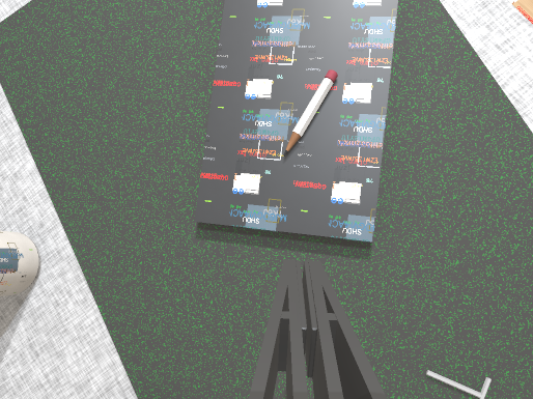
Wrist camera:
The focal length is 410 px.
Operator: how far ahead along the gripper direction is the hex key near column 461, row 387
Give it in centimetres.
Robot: About 14.2 centimetres.
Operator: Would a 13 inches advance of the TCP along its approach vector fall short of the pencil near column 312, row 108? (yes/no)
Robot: No.
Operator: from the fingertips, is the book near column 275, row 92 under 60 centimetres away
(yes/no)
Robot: Yes.
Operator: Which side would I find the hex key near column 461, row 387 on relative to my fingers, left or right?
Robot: Right.
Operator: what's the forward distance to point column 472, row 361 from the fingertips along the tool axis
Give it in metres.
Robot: About 0.154 metres.
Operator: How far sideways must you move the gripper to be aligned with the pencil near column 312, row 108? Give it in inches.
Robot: 1.0 inches to the right.
